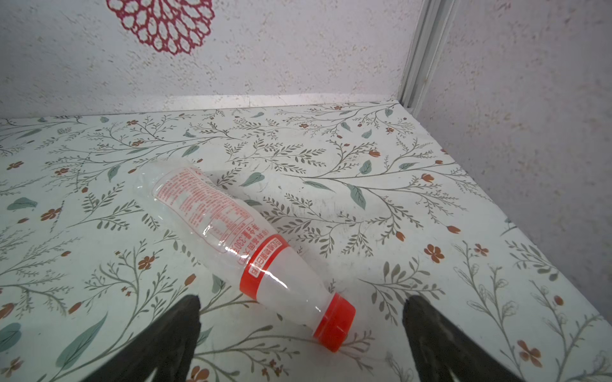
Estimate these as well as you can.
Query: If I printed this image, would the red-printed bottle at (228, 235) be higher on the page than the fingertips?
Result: yes
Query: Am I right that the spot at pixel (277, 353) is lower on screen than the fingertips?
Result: yes
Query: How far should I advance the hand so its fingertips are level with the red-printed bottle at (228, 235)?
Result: 61 mm
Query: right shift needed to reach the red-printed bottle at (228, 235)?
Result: no
